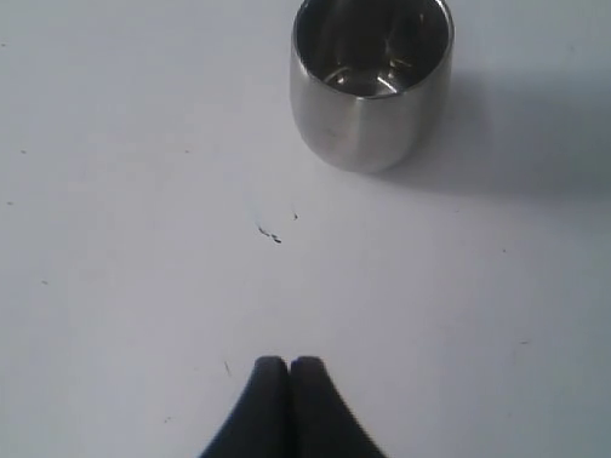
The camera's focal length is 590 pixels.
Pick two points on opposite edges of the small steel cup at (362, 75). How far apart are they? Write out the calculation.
Real span ≈ 6.7 cm
Opposite edges: (291, 75), (449, 75)
Apparent span = 449 − 291 = 158 px
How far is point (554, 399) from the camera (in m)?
0.265
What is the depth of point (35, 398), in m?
0.286
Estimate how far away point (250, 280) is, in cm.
30.0
